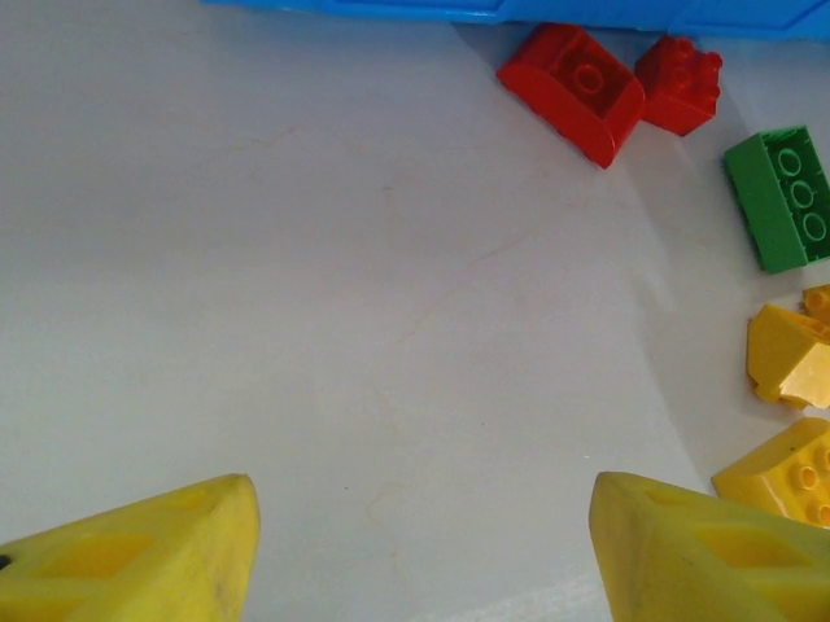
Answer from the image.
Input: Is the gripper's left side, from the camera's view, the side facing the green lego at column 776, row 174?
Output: No
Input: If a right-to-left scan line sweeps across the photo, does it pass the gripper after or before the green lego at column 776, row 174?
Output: After
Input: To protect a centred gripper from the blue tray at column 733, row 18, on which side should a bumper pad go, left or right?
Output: Right
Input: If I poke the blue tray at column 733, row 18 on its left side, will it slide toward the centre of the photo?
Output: No
